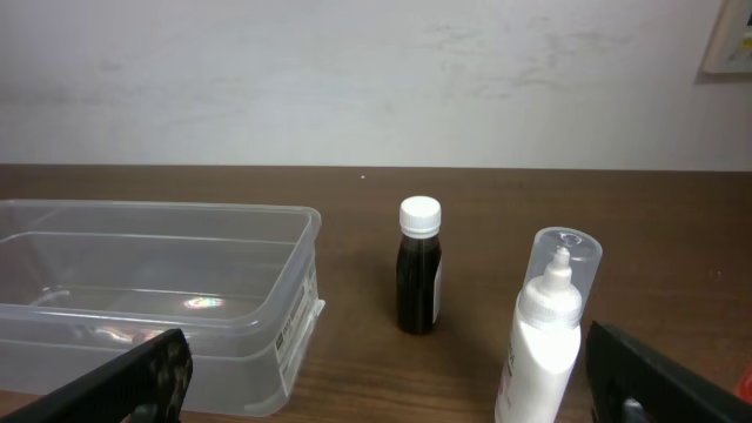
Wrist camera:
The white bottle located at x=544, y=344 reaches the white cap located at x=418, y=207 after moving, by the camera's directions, 4.9 cm to the left, 6.7 cm up and 9.5 cm forward.
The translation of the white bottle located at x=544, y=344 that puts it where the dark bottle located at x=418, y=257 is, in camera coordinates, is 4.8 cm to the left, 2.9 cm up and 10.2 cm forward.
